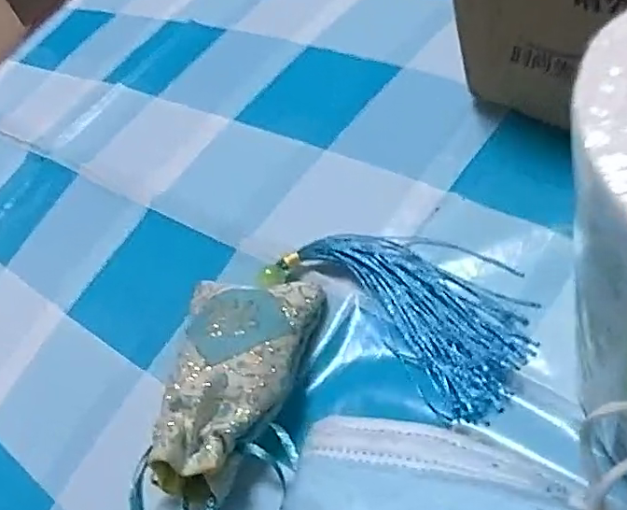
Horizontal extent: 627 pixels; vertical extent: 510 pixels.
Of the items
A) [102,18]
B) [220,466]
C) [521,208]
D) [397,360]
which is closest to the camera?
[220,466]

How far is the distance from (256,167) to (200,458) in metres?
0.133

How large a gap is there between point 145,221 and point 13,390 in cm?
8.8

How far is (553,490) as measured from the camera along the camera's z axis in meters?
0.147

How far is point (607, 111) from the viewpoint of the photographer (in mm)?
116

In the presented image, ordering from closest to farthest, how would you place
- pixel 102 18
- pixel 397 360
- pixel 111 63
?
1. pixel 397 360
2. pixel 111 63
3. pixel 102 18

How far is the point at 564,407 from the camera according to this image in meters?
0.185

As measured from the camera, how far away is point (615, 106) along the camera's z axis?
0.381 ft

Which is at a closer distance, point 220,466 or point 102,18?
point 220,466

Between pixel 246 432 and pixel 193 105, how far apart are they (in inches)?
7.30

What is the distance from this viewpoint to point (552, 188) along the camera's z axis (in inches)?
9.21

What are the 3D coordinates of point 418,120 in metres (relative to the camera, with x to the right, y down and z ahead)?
(0.040, -0.054, 0.274)

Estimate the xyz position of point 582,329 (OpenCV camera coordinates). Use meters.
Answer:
(0.064, 0.017, 0.156)

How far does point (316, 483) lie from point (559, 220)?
12.2 cm

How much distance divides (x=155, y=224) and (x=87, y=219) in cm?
4.1

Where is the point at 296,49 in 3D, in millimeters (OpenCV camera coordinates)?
(-11, -101, 332)

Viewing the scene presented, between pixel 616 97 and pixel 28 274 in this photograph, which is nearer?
pixel 616 97

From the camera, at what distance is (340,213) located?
0.842ft

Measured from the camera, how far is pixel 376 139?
0.275 metres

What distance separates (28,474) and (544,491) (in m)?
0.185

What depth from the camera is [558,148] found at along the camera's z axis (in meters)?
0.244

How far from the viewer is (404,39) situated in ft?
1.021
